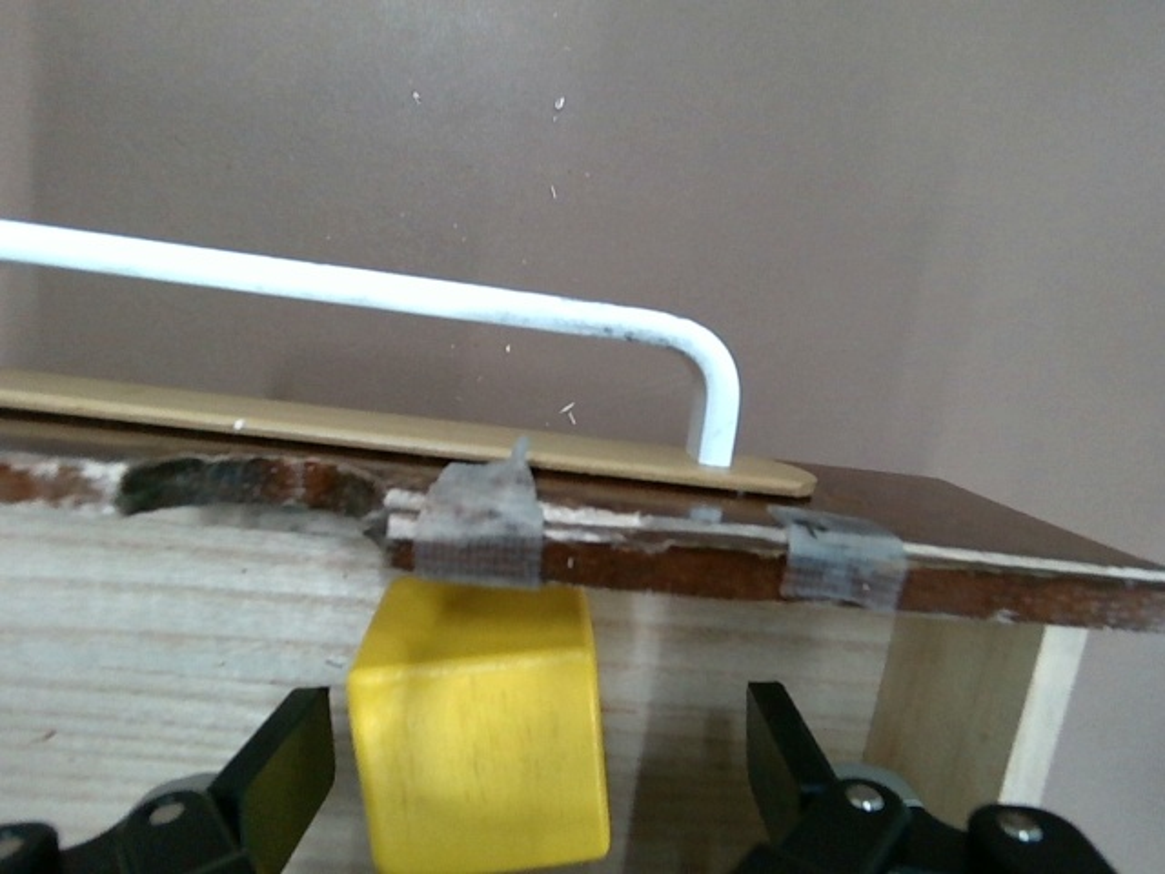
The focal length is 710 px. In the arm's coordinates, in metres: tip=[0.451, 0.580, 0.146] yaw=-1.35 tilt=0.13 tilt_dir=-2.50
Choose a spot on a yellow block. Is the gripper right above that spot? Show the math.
Yellow block: pixel (470, 681)
Going straight down, the gripper lands at: (540, 696)
Offset right in the image: about -0.013 m
Offset up in the image: about 0.021 m
Image right, in the arm's axes = (cos(yaw), sin(yaw)) = (cos(-1.35), sin(-1.35)) = (0.219, -0.976)
Image up, in the arm's axes = (-sin(yaw), cos(yaw)) = (0.976, 0.219)
Move = offset right * image right + offset up * image up = -0.013 * (0.219, -0.976) + 0.021 * (0.976, 0.219) = (0.018, 0.017) m
Target = tip + move = (0.451, 0.580) + (0.018, 0.017) = (0.469, 0.597) m
Distance to move = sqrt(0.018^2 + 0.017^2) = 0.025 m
Lined up (within 0.02 m)? 0.025 >= 0.02, so no
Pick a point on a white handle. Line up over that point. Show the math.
White handle: pixel (26, 244)
Going straight down, the gripper lands at: (540, 696)
Offset right in the image: about -0.093 m
Offset up in the image: about 0.102 m
Image right, in the arm's axes = (cos(yaw), sin(yaw)) = (cos(-1.35), sin(-1.35)) = (0.219, -0.976)
Image up, in the arm's axes = (-sin(yaw), cos(yaw)) = (0.976, 0.219)
Move = offset right * image right + offset up * image up = -0.093 * (0.219, -0.976) + 0.102 * (0.976, 0.219) = (0.079, 0.113) m
Target = tip + move = (0.451, 0.580) + (0.079, 0.113) = (0.530, 0.693) m
Distance to move = sqrt(0.079^2 + 0.113^2) = 0.138 m
Already lined up (within 0.02 m)? 0.138 >= 0.02, so no
